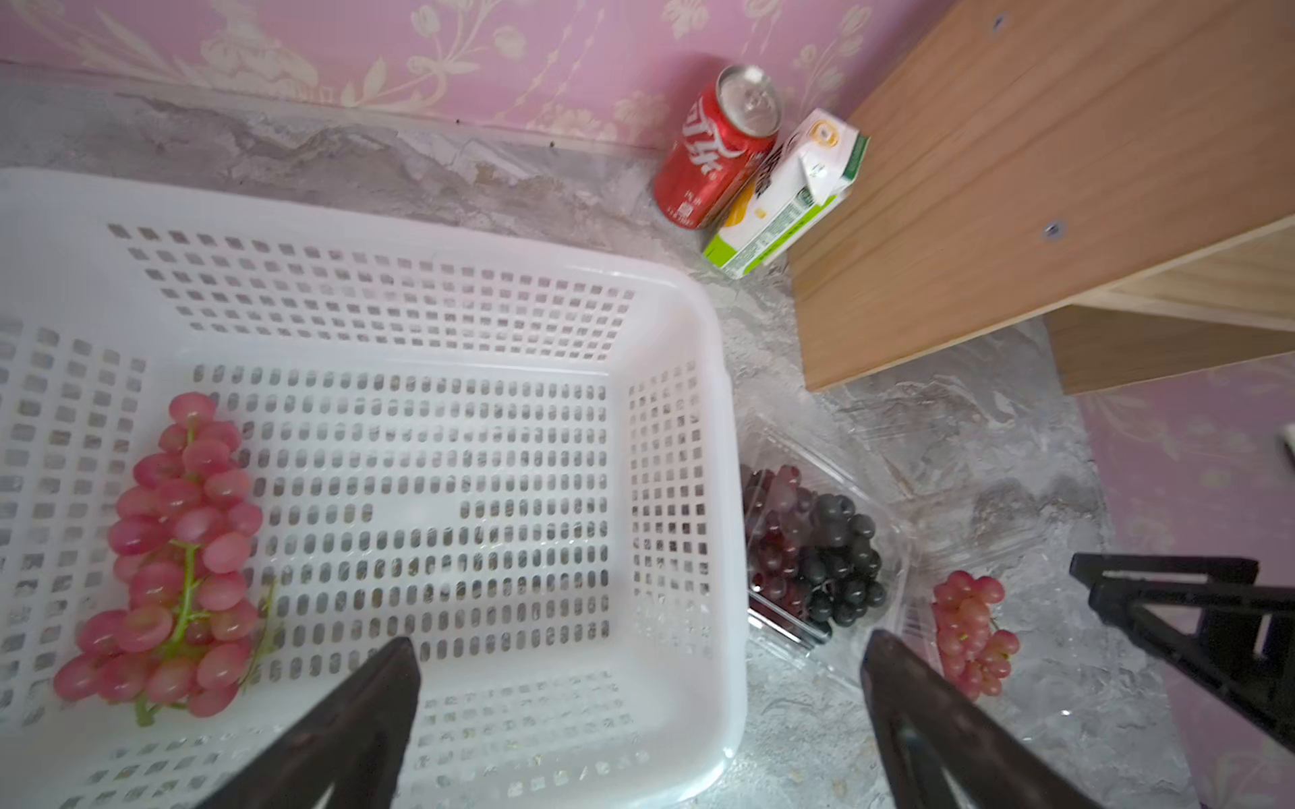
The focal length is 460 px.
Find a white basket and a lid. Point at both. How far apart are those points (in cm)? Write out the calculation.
White basket: at (474, 392), depth ≈ 32.1 cm
Lid: at (744, 88), depth ≈ 31.8 cm
Gap in the image plane ≈ 27.5 cm
Depth gap = 32.1 - 31.8 = 0.3 cm
Distance = sqrt(gap in the image plane^2 + depth gap^2) = sqrt(27.5^2 + 0.3^2) = 27.5 cm
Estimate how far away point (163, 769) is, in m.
0.21
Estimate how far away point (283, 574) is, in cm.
26.8
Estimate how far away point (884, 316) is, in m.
0.34
